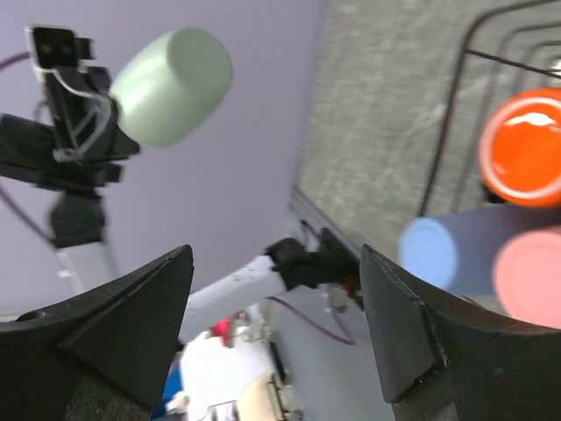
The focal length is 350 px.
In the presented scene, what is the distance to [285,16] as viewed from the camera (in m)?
0.718

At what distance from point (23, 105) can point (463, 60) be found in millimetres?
721

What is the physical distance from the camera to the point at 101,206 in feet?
1.462

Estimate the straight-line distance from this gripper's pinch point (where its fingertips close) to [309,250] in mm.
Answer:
673

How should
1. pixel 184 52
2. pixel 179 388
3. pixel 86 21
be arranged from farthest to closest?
pixel 179 388 → pixel 86 21 → pixel 184 52

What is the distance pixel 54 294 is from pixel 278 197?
57.1 cm

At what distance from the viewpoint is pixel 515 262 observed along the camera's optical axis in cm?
20.5

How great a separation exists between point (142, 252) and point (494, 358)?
861mm

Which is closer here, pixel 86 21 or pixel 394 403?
pixel 394 403

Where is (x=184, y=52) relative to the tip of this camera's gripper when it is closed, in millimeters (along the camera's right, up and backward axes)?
(-67, 129, -93)

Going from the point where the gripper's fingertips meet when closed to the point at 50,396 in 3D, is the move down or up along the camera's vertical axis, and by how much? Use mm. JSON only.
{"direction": "down", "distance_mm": 17}

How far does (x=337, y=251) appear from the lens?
26.36 inches

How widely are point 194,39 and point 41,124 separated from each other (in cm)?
26.7

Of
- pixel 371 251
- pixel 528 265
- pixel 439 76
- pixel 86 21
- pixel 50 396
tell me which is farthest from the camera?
pixel 86 21

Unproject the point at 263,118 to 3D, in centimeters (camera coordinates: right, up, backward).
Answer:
(-5.5, 20.7, -79.3)

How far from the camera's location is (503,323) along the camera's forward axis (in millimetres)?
66

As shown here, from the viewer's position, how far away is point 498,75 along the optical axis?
37.2 centimetres

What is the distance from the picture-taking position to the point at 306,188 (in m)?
0.831

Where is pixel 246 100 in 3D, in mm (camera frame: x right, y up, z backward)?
(-90, 240, -762)

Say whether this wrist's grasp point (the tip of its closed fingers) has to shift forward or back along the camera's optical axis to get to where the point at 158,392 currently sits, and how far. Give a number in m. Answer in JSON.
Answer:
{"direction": "back", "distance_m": 0.039}

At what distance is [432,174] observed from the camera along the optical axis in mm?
461

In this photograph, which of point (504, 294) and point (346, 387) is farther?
point (346, 387)

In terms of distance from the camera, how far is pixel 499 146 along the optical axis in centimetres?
25.8

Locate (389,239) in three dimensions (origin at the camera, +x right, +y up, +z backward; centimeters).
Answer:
(16.3, -4.9, -54.9)

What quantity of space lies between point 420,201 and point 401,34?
0.252 meters

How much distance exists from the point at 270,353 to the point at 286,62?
0.819 metres
